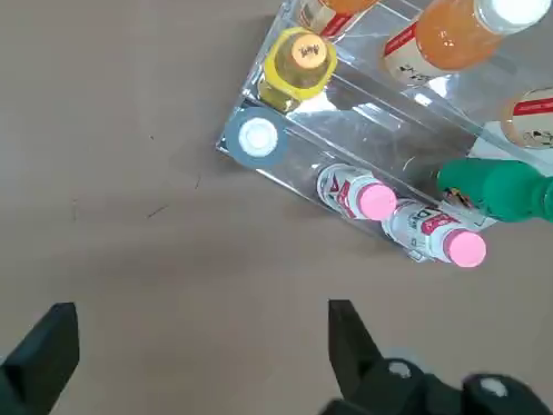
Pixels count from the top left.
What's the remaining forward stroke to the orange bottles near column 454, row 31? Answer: about 17.8 centimeters
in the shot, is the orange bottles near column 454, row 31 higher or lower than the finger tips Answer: higher
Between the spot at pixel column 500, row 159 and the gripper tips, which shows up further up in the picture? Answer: the spot at pixel column 500, row 159
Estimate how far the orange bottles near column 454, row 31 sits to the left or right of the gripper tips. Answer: right: 17.4 centimeters
